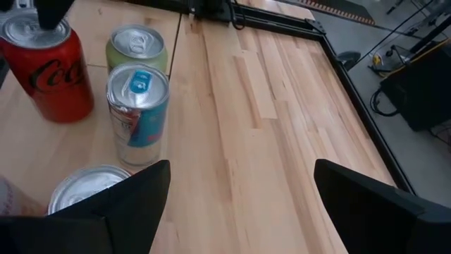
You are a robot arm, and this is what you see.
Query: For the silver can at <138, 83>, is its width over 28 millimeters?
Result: yes
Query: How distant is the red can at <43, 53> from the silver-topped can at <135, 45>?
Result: around 81 millimeters
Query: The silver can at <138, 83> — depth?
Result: around 199 millimeters
